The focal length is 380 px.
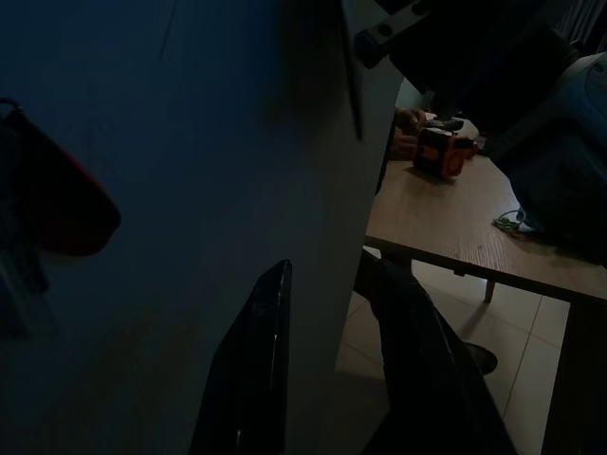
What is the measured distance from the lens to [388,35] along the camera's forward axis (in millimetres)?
148

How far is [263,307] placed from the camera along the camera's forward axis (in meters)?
0.083

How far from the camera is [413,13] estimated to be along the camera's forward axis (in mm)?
152

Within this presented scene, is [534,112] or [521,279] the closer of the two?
[534,112]

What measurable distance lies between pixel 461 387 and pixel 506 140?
0.148 m

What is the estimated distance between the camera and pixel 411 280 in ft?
0.300

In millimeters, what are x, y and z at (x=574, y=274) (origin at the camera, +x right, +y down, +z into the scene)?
(404, 70, 569)

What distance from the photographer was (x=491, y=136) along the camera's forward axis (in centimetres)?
18.4

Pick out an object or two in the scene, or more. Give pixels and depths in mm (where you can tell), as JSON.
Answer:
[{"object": "tiled floor", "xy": [531, 380]}, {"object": "wooden table", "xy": [455, 232], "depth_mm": 632}, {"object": "shadowed wall", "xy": [191, 190]}]

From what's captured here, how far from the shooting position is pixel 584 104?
154 mm

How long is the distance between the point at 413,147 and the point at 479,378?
0.795 metres

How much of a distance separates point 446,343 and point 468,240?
1.940ft

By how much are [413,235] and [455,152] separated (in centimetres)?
25.1

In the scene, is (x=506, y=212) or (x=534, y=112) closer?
(x=534, y=112)

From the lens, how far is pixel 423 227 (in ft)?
2.073

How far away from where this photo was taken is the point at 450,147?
29.35 inches

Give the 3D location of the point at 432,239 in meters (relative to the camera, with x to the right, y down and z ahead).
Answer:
(0.202, 0.018, 0.605)
